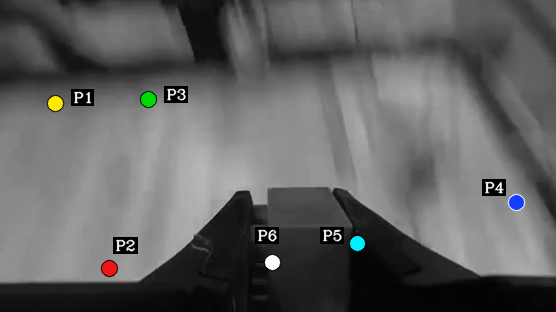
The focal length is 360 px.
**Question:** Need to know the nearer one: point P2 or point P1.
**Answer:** It's point P2.

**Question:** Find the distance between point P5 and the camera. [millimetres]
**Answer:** Looks like 78 mm.

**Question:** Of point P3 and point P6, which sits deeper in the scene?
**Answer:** The farther one is point P3.

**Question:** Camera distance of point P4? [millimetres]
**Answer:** 379 mm, roughly.

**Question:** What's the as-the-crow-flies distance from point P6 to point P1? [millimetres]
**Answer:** Straight line: 538 mm.

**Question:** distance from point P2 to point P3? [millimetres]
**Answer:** I get 240 mm.

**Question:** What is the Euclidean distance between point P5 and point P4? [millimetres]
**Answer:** approx 380 mm

